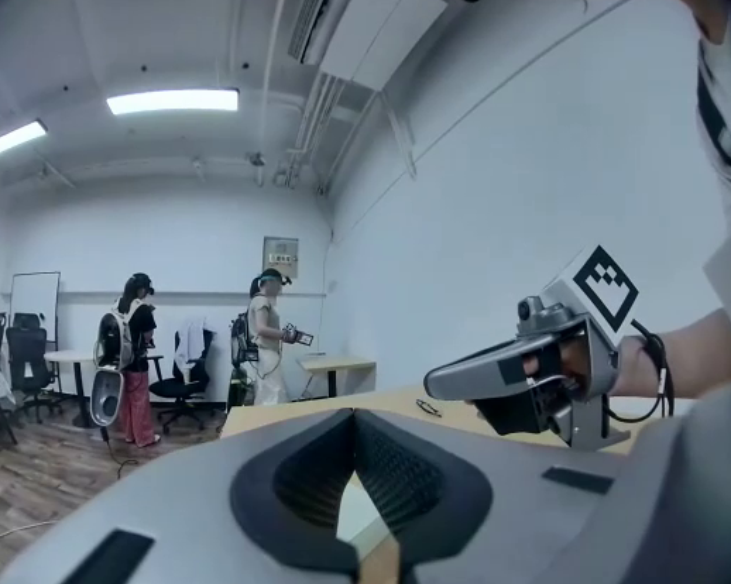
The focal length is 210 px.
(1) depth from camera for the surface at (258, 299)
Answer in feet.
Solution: 5.4 feet
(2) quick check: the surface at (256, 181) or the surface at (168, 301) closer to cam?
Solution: The surface at (168, 301)
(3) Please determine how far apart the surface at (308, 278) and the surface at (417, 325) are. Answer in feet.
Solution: 6.3 feet
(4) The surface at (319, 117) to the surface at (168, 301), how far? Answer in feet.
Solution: 9.1 feet
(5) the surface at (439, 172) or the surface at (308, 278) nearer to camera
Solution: The surface at (439, 172)
